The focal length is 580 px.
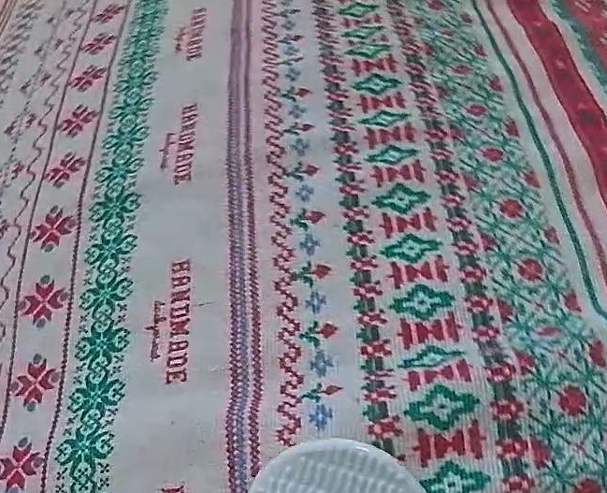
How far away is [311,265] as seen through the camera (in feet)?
0.540

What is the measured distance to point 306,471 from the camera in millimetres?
120

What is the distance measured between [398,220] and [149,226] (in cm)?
7.9

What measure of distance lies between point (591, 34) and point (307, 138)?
0.126 metres

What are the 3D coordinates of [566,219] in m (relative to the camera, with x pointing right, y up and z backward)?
(0.076, 0.012, -0.159)

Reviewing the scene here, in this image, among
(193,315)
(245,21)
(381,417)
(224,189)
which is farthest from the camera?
(245,21)

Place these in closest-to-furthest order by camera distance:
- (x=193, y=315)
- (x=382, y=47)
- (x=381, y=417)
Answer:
(x=381, y=417)
(x=193, y=315)
(x=382, y=47)

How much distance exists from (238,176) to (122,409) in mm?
82

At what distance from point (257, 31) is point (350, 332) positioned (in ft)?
0.480

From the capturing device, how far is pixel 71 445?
0.142m

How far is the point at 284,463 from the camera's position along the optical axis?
0.122 metres

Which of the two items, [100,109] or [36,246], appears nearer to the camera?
[36,246]

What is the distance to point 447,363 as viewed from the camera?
135 mm

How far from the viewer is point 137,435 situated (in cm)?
14.0

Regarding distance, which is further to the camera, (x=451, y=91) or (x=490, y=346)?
(x=451, y=91)

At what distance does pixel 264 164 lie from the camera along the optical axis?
18.8 cm

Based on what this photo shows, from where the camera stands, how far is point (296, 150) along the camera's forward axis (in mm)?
189

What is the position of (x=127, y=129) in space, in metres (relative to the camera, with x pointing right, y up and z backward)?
(-0.067, 0.049, -0.216)

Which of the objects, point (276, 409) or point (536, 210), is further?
point (536, 210)

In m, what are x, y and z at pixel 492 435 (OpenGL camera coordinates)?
(0.044, -0.042, -0.123)

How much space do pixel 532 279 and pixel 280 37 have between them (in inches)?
5.58

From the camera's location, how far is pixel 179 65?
231 millimetres

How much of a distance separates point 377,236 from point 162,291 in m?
0.065
